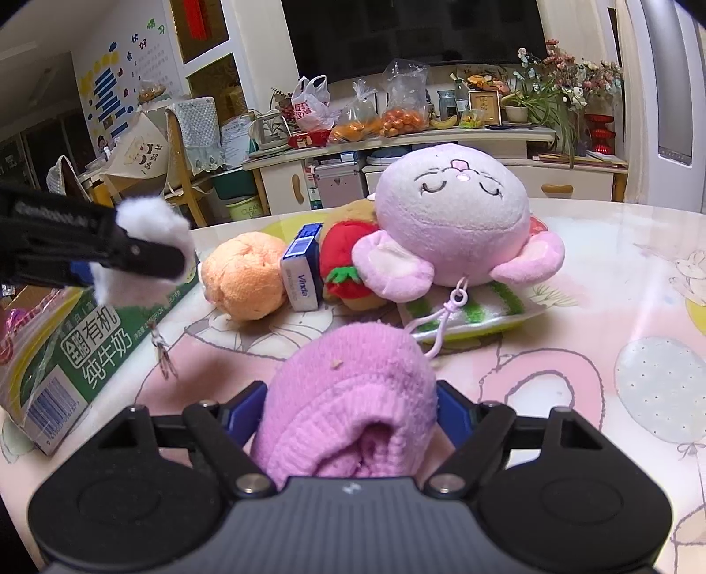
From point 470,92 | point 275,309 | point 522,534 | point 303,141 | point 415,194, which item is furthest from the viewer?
point 303,141

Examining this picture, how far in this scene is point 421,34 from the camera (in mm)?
1005

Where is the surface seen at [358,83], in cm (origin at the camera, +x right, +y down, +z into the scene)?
(2.1, -90.0, 109.5)

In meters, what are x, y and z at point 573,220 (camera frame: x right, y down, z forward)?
(0.262, -0.103, 0.314)

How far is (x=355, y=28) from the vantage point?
105.3cm

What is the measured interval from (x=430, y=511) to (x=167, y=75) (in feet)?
7.630

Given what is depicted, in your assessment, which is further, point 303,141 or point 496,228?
point 303,141

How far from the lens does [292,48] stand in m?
1.175

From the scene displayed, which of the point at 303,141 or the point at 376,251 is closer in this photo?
the point at 376,251

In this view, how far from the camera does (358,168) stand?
122.9 cm

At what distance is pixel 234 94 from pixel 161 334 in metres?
1.723

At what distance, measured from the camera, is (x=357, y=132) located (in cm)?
112.8

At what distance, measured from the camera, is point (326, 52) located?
115.5cm

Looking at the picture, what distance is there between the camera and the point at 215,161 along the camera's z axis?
4.839ft

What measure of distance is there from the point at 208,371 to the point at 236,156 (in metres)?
1.642

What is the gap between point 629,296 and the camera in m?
0.193

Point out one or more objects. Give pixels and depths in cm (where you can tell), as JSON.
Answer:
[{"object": "blue tissue pack", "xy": [302, 270], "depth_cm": 24.9}, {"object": "green-striped cloth", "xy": [477, 309], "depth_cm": 19.5}, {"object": "pompom", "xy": [150, 221], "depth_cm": 13.7}, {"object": "metal clasp", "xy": [161, 349]}, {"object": "pink plush", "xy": [450, 212], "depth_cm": 17.4}, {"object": "rolled pink knit cloth", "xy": [353, 389]}]

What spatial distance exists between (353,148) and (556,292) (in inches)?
45.53
